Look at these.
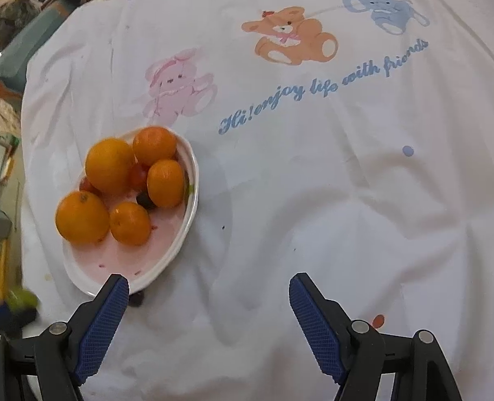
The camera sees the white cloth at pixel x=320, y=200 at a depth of 20 cm.
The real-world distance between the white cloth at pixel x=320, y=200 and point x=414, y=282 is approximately 10 cm.
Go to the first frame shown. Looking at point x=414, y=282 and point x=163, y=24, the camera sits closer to point x=414, y=282.
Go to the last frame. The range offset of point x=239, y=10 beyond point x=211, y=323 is 13 cm.
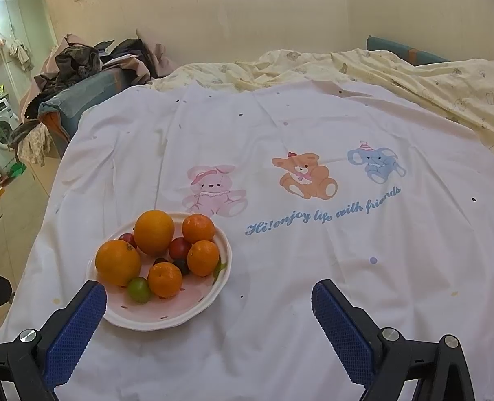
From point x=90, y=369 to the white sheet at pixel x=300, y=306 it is 25 cm.
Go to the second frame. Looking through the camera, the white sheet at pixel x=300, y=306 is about 26 cm away.
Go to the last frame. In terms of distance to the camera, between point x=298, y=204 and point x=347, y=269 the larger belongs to point x=298, y=204.
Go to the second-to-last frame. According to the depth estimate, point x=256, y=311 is 18 cm from the camera.
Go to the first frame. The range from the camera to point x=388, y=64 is 21 cm.
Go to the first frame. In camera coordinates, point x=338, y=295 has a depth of 16 cm.
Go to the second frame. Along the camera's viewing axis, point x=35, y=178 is 79 cm out.
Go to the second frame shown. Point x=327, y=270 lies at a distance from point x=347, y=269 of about 3 cm.
